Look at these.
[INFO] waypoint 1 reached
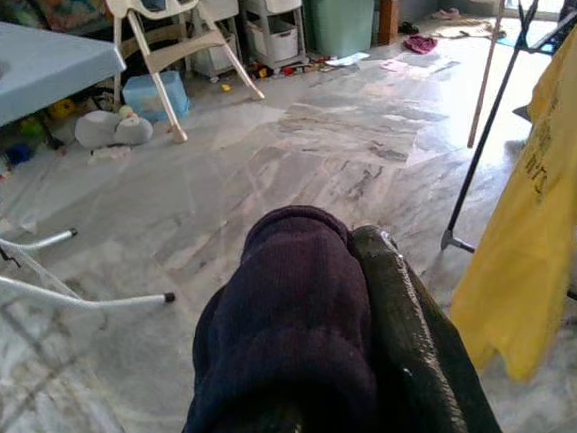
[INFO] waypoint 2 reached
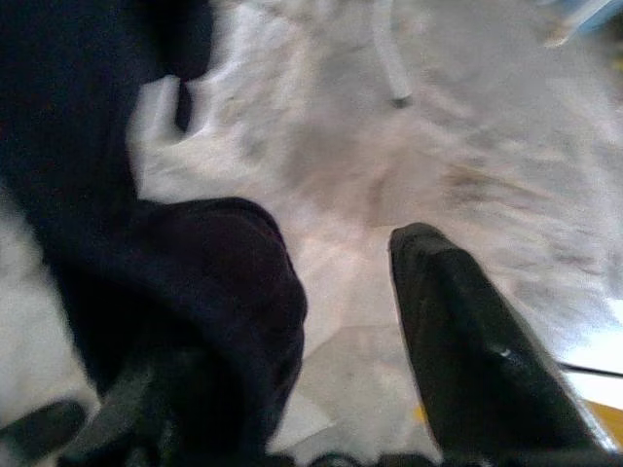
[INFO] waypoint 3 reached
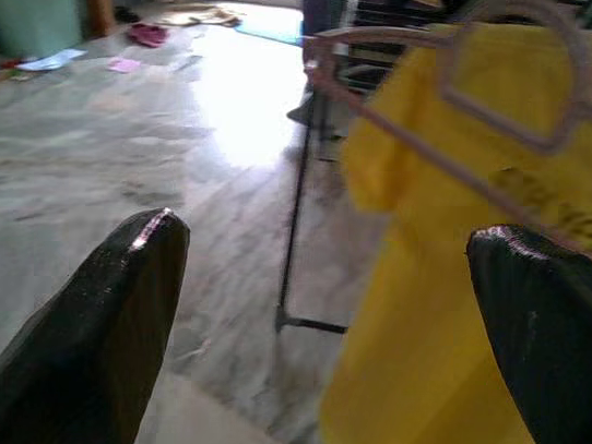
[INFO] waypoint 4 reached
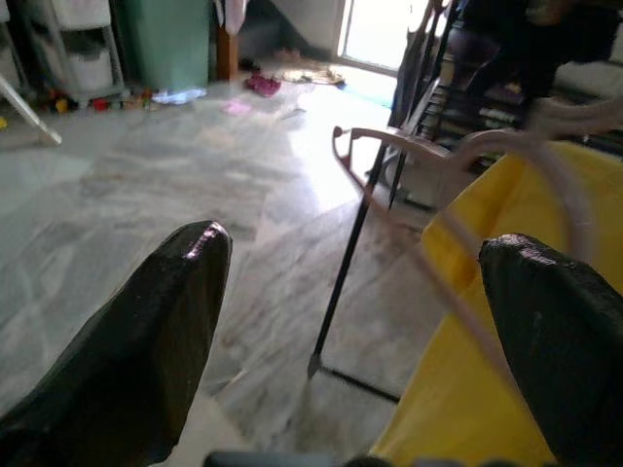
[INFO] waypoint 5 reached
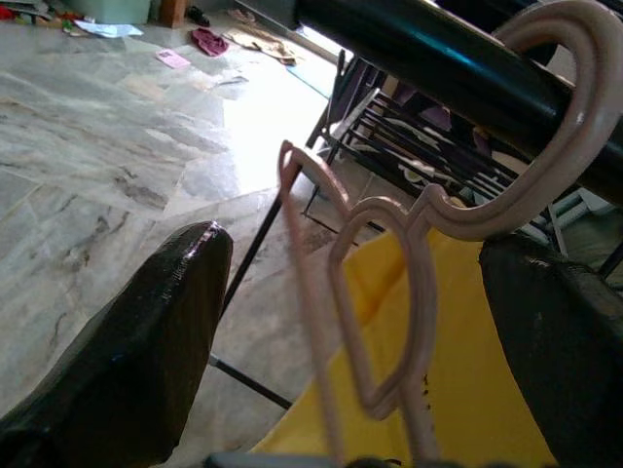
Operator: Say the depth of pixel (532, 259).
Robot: Maybe 7.8 centimetres.
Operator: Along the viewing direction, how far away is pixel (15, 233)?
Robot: Around 90.7 centimetres.
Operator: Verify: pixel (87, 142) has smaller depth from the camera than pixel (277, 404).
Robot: Nope
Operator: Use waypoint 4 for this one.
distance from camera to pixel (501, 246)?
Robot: Its depth is about 9.3 centimetres.
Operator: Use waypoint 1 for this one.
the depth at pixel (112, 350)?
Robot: I'd say 106.3 centimetres.
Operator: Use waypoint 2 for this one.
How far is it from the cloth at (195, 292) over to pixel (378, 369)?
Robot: It's about 82.1 centimetres.
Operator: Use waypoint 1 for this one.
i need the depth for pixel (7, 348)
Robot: Depth: 109.5 centimetres.
